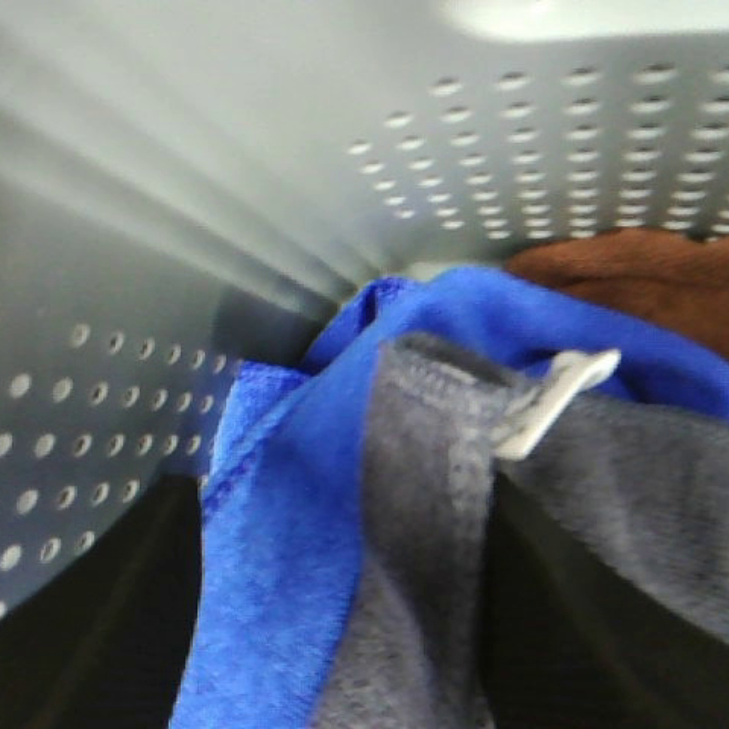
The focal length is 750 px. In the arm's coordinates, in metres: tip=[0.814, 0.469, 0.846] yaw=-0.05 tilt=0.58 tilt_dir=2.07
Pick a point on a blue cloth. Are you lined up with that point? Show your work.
Blue cloth: pixel (277, 549)
Spot straight below the gripper: (352, 517)
Offset right in the image: about -0.017 m
Offset up in the image: about -0.007 m
Image right, in the arm's axes = (cos(yaw), sin(yaw)) = (cos(-0.05), sin(-0.05)) = (0.999, -0.050)
Image up, in the arm's axes = (-sin(yaw), cos(yaw)) = (0.050, 0.999)
Move = offset right * image right + offset up * image up = -0.017 * (0.999, -0.050) + (-0.007) * (0.050, 0.999) = (-0.017, -0.006) m
New position = tip + move = (0.814, 0.469) + (-0.017, -0.006) = (0.797, 0.463) m
Length of the move = sqrt((-0.017)^2 + (-0.006)^2) = 0.018 m
Lined up (within 0.02 m)? 0.018 < 0.02, so yes
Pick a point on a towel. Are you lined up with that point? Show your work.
Towel: pixel (436, 518)
Spot straight below the gripper: (352, 517)
Offset right in the image: about 0.016 m
Offset up in the image: about 0.002 m
Image right, in the arm's axes = (cos(yaw), sin(yaw)) = (cos(-0.05), sin(-0.05)) = (0.999, -0.050)
Image up, in the arm's axes = (-sin(yaw), cos(yaw)) = (0.050, 0.999)
Move = offset right * image right + offset up * image up = 0.016 * (0.999, -0.050) + 0.002 * (0.050, 0.999) = (0.016, 0.001) m
New position = tip + move = (0.814, 0.469) + (0.016, 0.001) = (0.830, 0.470) m
Length of the move = sqrt(0.016^2 + 0.001^2) = 0.016 m
Lined up (within 0.02 m)? 0.016 < 0.02, so yes
